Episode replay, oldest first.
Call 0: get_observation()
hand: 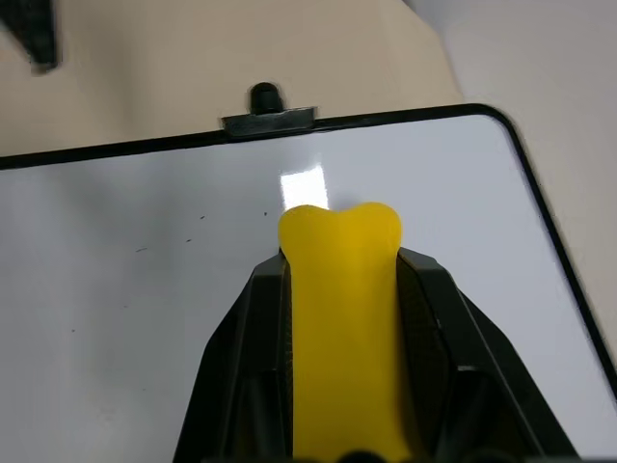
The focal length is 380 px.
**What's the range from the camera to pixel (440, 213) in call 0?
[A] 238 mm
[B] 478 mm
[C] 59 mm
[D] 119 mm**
D

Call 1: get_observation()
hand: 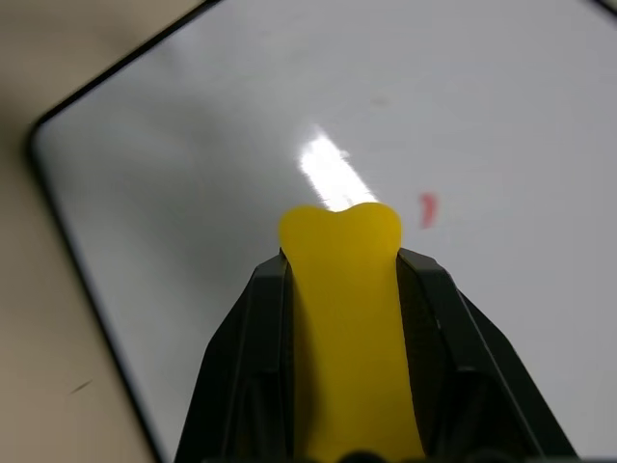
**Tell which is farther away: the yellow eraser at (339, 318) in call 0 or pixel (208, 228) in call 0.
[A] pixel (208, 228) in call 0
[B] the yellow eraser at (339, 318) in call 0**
A

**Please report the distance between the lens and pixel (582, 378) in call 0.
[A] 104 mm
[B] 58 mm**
A

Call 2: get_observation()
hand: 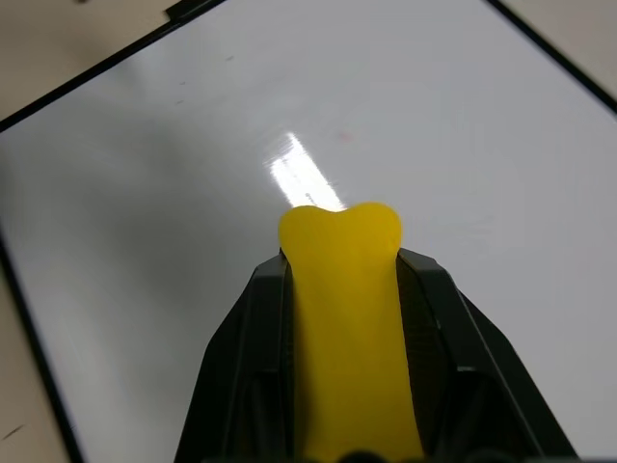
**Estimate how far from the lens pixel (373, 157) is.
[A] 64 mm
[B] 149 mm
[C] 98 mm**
B

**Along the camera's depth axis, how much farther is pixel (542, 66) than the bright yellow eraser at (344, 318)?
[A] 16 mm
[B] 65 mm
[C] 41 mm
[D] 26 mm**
B

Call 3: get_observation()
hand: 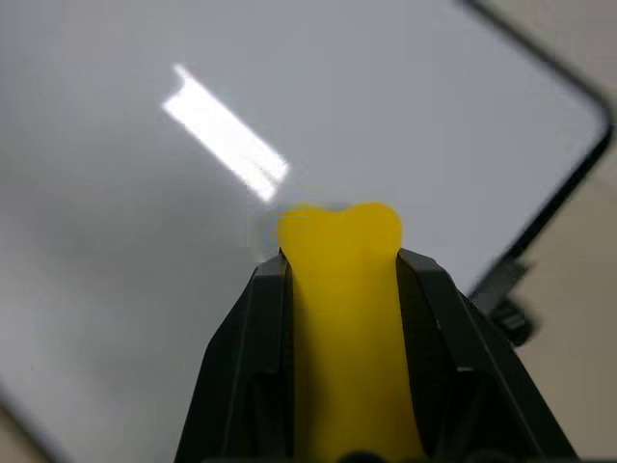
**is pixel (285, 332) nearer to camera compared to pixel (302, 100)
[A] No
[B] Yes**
B

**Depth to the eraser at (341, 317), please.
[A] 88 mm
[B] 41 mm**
A

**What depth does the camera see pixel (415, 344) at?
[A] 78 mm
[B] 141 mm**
A

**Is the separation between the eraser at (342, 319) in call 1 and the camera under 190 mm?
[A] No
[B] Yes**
B

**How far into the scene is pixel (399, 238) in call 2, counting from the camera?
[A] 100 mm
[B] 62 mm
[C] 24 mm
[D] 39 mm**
A

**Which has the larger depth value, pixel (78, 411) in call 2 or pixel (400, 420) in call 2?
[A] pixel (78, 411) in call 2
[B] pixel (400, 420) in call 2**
A

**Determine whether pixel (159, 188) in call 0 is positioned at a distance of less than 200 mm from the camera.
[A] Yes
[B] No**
A

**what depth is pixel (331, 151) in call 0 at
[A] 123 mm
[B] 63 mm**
A

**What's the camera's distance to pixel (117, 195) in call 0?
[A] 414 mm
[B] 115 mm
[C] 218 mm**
B

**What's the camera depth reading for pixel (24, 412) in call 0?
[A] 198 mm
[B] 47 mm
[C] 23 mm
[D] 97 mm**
D

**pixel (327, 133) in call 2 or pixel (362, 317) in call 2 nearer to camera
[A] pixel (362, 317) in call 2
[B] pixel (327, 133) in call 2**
A

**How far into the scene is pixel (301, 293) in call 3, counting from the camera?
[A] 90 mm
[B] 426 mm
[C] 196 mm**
A

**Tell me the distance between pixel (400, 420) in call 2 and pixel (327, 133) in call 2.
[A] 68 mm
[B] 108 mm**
B

